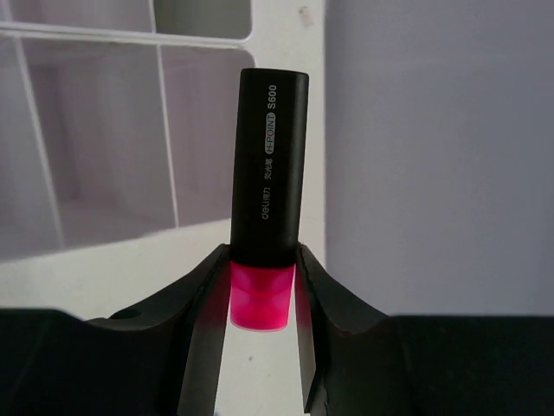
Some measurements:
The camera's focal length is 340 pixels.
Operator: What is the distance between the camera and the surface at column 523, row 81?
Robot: Approx. 40.6 cm.
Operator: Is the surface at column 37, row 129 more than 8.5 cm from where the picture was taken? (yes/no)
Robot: Yes.
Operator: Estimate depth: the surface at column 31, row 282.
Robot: Approx. 23.2 cm.
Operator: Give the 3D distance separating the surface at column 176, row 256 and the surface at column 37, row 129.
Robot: Approx. 20.6 cm.
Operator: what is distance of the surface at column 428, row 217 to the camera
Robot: Approx. 52.1 cm.
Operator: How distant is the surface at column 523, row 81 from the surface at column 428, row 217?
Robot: Approx. 21.3 cm.
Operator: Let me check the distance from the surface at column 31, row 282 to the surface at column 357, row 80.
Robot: Approx. 48.4 cm.
